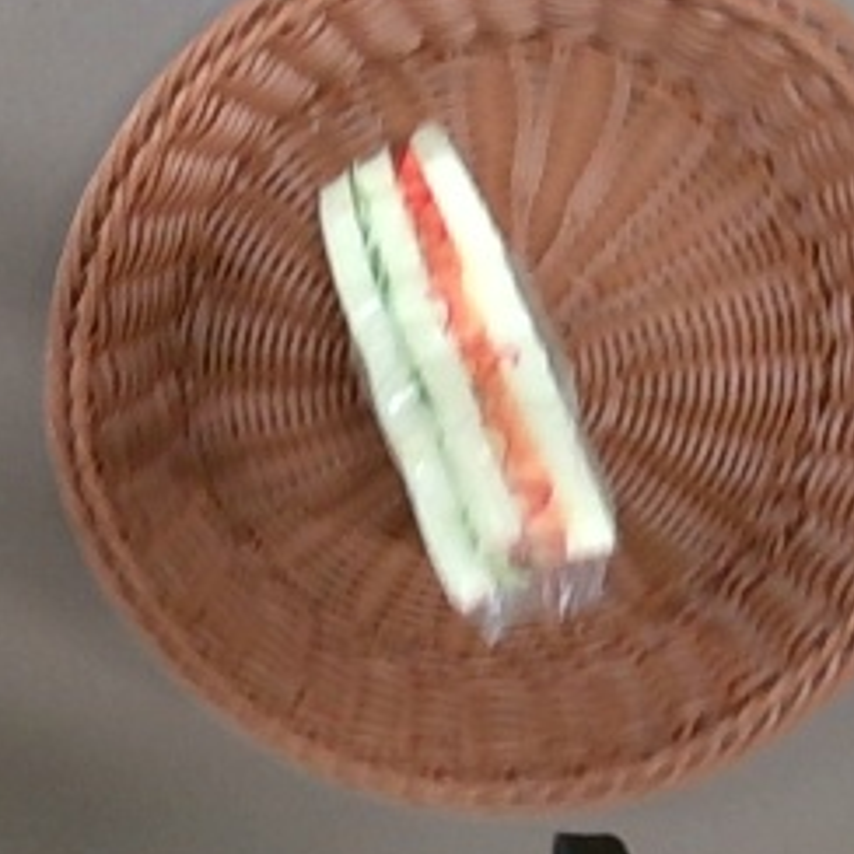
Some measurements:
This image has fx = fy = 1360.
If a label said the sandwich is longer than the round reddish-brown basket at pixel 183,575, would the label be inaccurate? yes
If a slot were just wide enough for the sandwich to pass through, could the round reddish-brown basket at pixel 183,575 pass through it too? no
